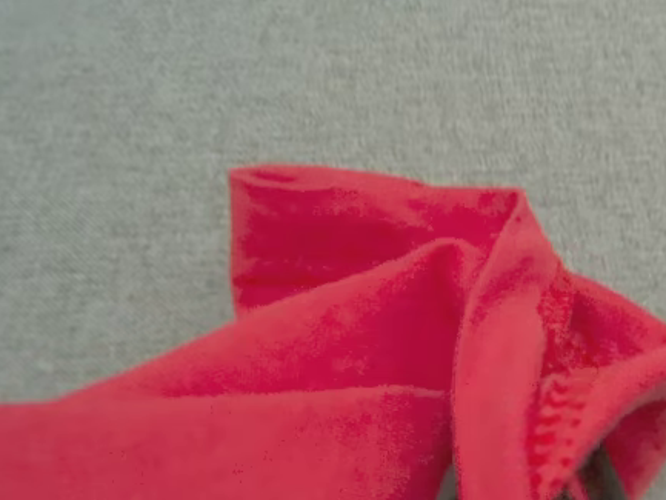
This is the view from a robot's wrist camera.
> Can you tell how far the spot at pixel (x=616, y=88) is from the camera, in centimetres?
18.3 centimetres
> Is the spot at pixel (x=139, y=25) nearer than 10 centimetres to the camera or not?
no
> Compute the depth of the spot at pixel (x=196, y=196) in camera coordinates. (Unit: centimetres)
17.6 centimetres
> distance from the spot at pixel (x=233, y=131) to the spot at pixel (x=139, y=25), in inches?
2.2 inches
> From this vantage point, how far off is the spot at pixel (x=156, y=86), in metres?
0.205 metres
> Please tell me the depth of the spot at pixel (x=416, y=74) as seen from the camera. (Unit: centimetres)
19.6 centimetres
